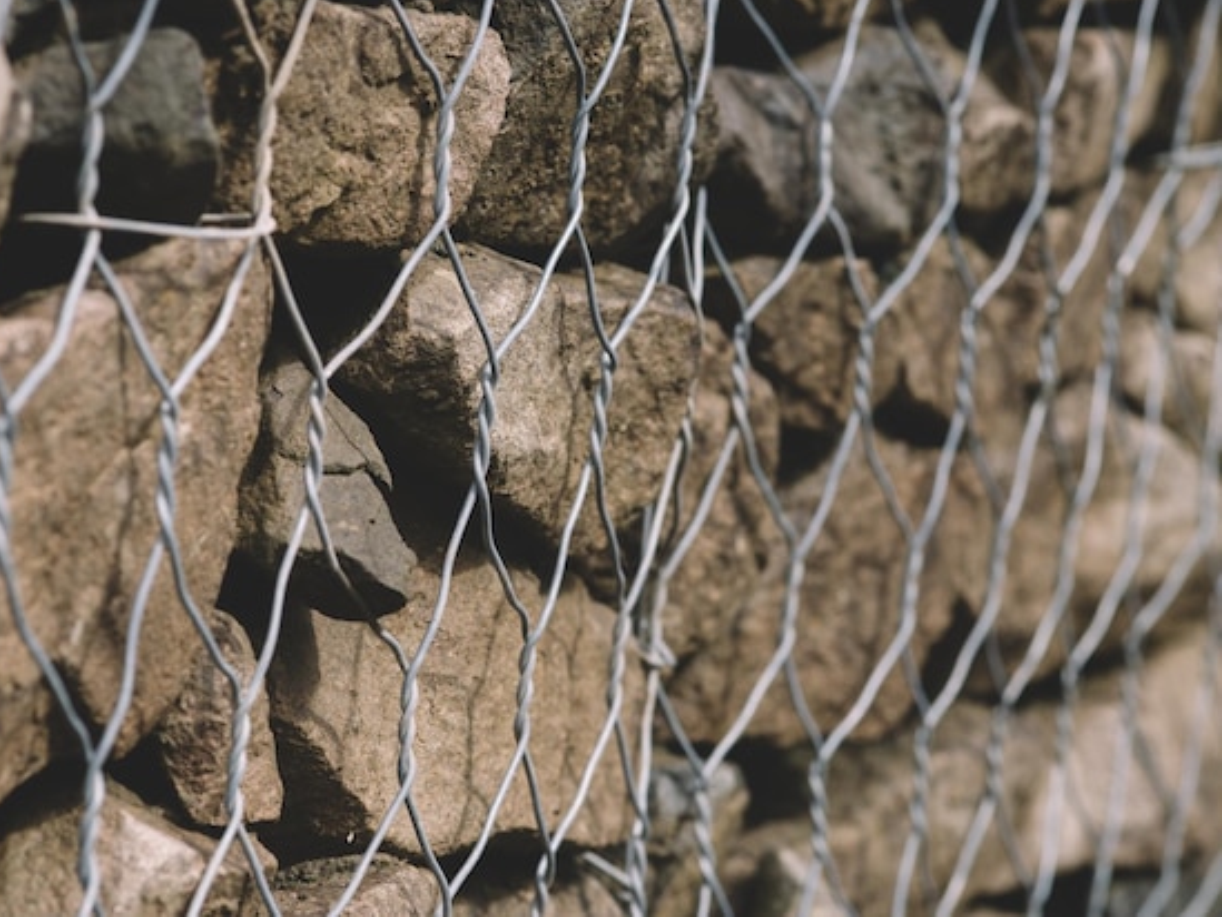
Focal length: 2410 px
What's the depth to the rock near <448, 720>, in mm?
889 millimetres

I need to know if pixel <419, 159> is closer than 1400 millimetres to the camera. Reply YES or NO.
YES

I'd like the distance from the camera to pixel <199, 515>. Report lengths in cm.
79.1 centimetres

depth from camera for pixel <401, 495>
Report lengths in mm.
886 millimetres

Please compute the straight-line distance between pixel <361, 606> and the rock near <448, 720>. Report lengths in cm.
7.1 centimetres

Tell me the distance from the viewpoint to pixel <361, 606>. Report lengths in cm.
84.2 centimetres

